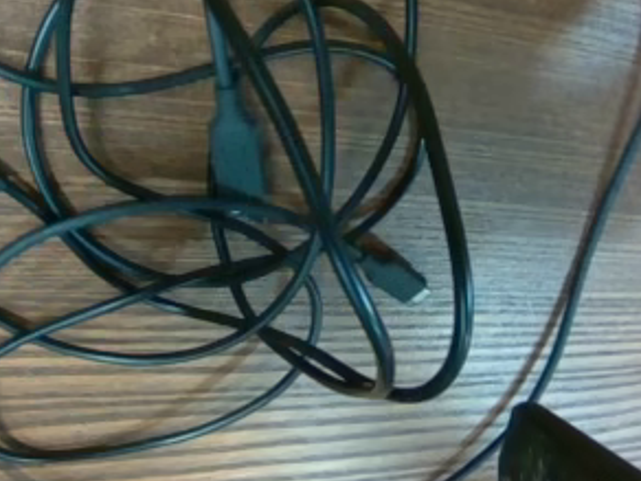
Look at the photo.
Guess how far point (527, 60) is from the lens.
About 0.240 m

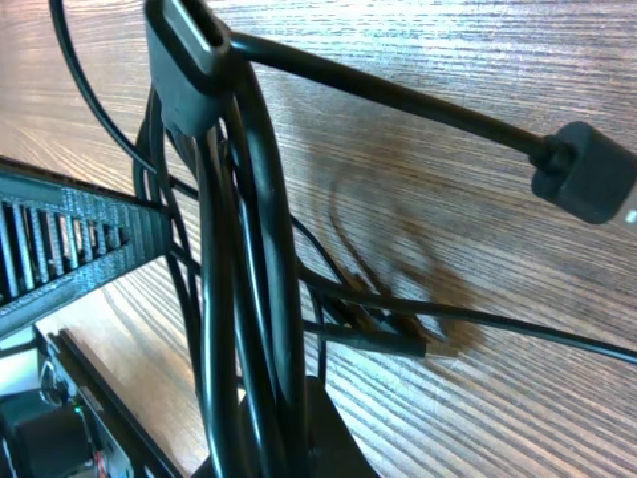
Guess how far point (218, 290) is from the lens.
About 0.067 m

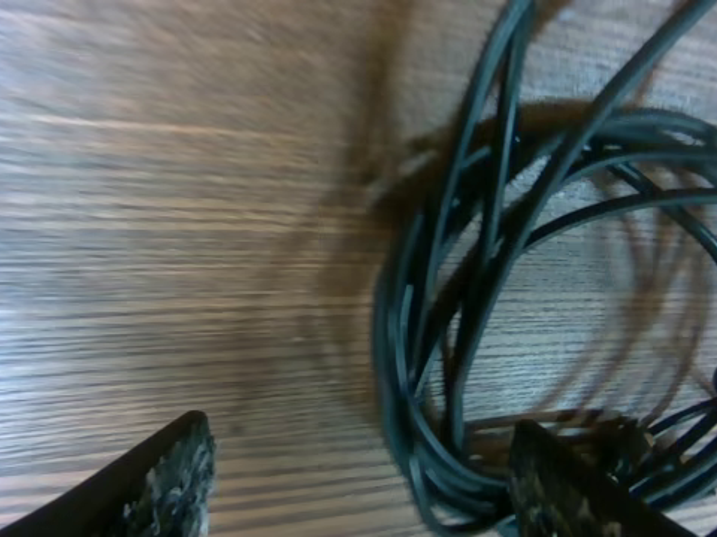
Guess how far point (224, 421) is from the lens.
About 0.112 m

